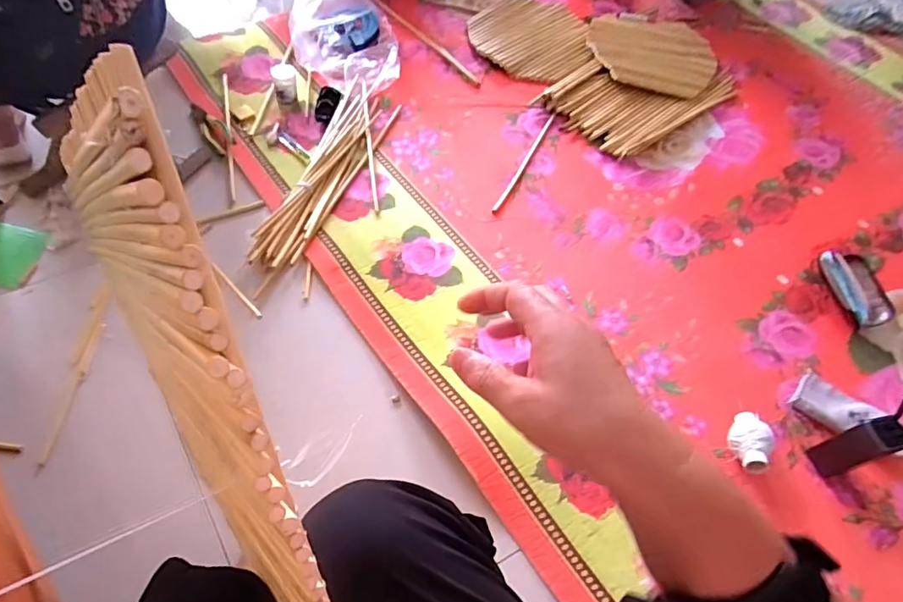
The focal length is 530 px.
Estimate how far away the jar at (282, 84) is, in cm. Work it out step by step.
Endpoints: (282, 62), (289, 106)
Physical size: about 10.1 cm
Apparent size = sqrt((289 - 282)^2 + (106 - 62)^2) = 45 px
Depth = focal length * physical size / apparent size = 530 * 10.1 / 45 = 119.0 cm
